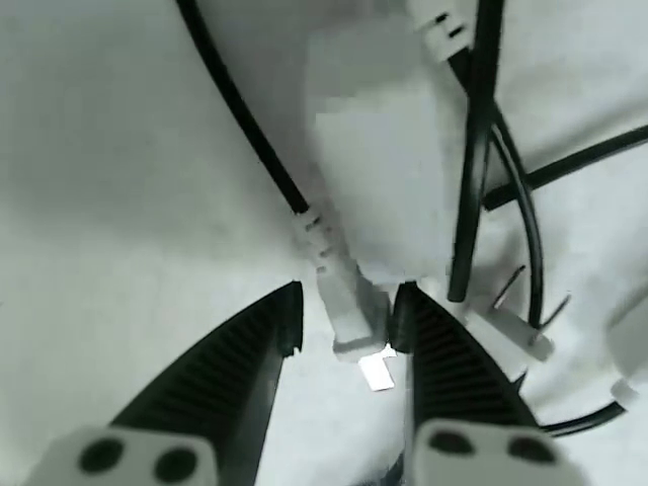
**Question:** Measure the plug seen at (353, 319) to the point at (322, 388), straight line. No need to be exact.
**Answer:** 5cm

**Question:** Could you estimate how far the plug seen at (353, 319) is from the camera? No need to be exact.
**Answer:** 12cm

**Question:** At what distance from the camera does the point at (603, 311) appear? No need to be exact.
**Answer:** 14cm

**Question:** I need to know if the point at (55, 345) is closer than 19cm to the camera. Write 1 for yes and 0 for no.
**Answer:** 1

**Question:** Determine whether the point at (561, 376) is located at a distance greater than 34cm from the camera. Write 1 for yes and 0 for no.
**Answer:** 0

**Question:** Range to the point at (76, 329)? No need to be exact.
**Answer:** 14cm

